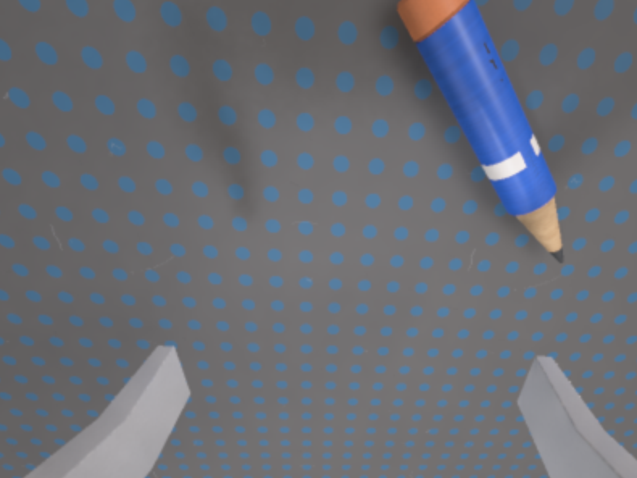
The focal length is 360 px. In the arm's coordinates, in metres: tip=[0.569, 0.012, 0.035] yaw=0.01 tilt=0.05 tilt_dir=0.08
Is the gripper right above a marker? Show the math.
Marker: at (484, 104)
Where the gripper would land: (351, 266)
Gap right in the picture: about 0.038 m
Gap up in the picture: about 0.064 m
Picture right, in the arm's axes = (cos(yaw), sin(yaw)) = (cos(0.01), sin(0.01)) = (1.000, 0.010)
Picture up, in the arm's axes = (-sin(yaw), cos(yaw)) = (-0.010, 1.000)
Move = gap right * picture right + gap up * picture up = 0.038 * (1.000, 0.010) + 0.064 * (-0.010, 1.000) = (0.037, 0.064) m
New position = tip + move = (0.569, 0.012) + (0.037, 0.064) = (0.606, 0.076) m
Distance to move = sqrt(0.037^2 + 0.064^2) = 0.074 m
Lined up (within 0.02 m)? 0.074 >= 0.02, so no
